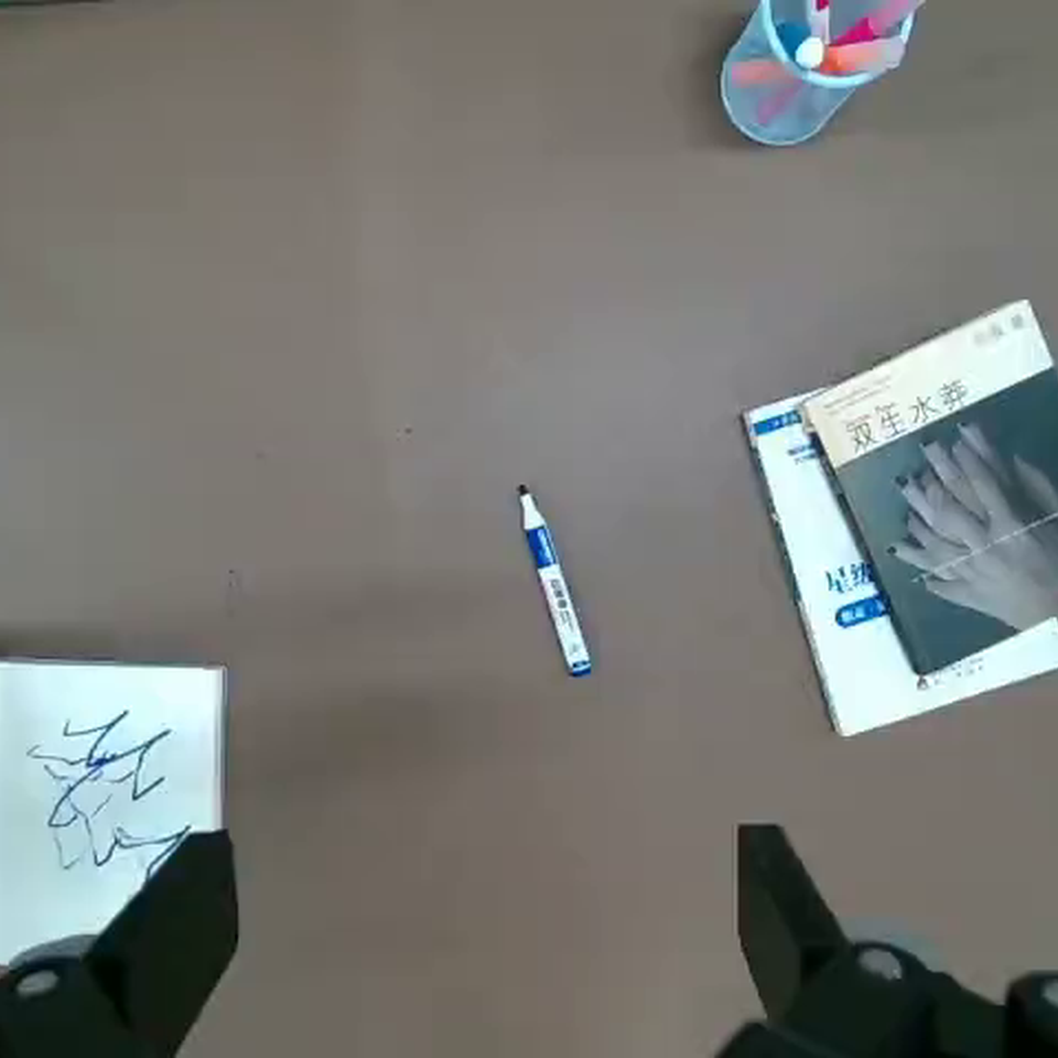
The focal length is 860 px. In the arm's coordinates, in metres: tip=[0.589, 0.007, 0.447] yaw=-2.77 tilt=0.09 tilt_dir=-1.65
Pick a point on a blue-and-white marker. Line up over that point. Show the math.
Blue-and-white marker: pixel (534, 527)
Spot straight below the gripper: (506, 588)
Error right in the image ≈ 0.019 m
Error up in the image ≈ 0.042 m
Image right, in the arm's axes = (cos(yaw), sin(yaw)) = (cos(-2.77), sin(-2.77)) = (-0.932, -0.363)
Image up, in the arm's axes = (-sin(yaw), cos(yaw)) = (0.363, -0.932)
Move = error right × image right + error up × image up = 0.019 × (-0.932, -0.363) + 0.042 × (0.363, -0.932) = (-0.002, -0.046) m
Target = tip + move = (0.589, 0.007) + (-0.002, -0.046) = (0.587, -0.039) m
Length of the move = √((-0.002)² + (-0.046)²) = 0.046 m
Already lined up (within 0.02 m)? 0.046 ≥ 0.02, so no
